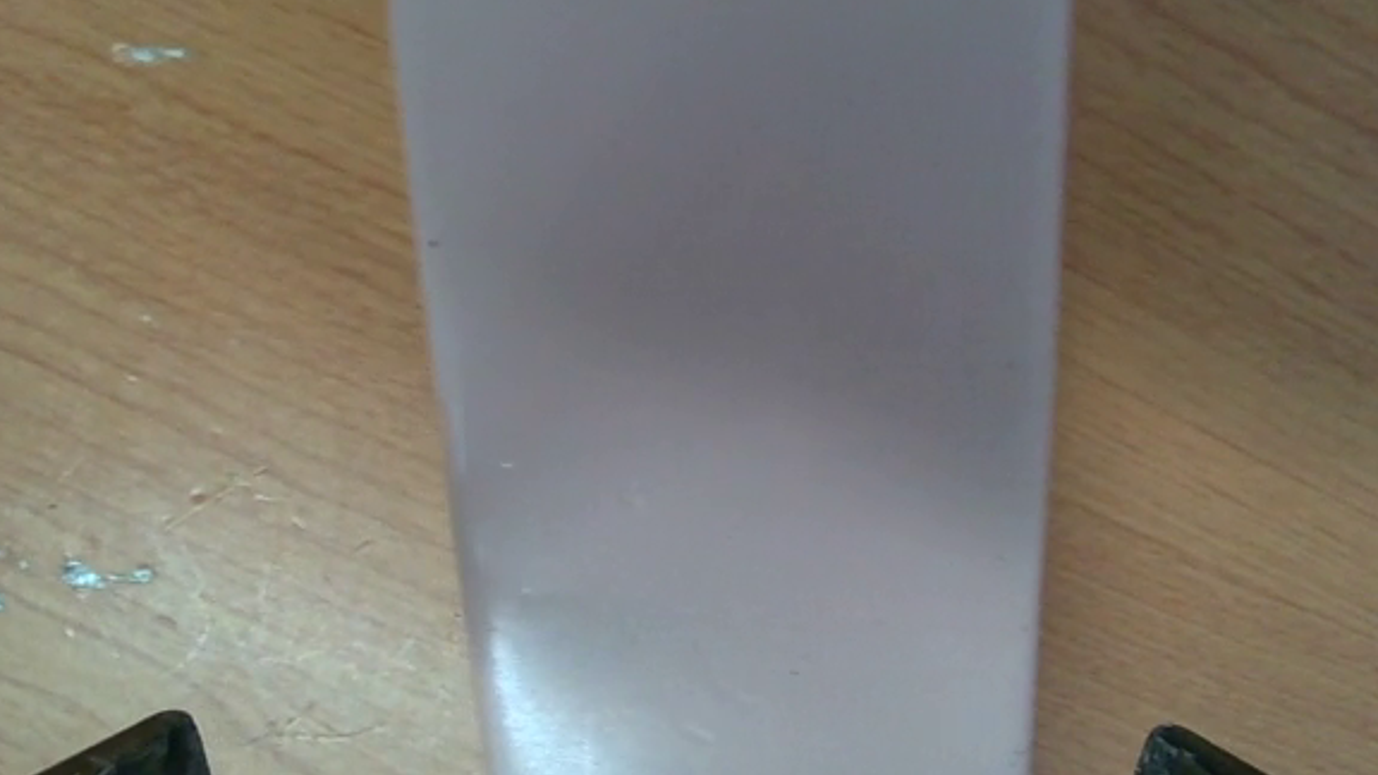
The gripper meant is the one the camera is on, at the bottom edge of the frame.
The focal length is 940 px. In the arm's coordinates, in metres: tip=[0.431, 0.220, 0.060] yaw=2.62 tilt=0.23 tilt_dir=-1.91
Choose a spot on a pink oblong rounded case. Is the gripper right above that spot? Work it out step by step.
Pink oblong rounded case: at (728, 393)
Going straight down, the gripper lands at: (676, 667)
Offset right in the picture ~ 0.006 m
Offset up in the picture ~ 0.034 m
Picture right, in the arm's axes = (cos(yaw), sin(yaw)) = (cos(2.62), sin(2.62)) = (-0.867, 0.498)
Picture up, in the arm's axes = (-sin(yaw), cos(yaw)) = (-0.498, -0.867)
Move = offset right * picture right + offset up * picture up = 0.006 * (-0.867, 0.498) + 0.034 * (-0.498, -0.867) = (-0.022, -0.026) m
Goal = tip + move = (0.431, 0.220) + (-0.022, -0.026) = (0.409, 0.194) m
Length of the move = sqrt((-0.022)**2 + (-0.026)**2) = 0.034 m
Lined up (within 0.02 m)? 0.034 >= 0.02, so no
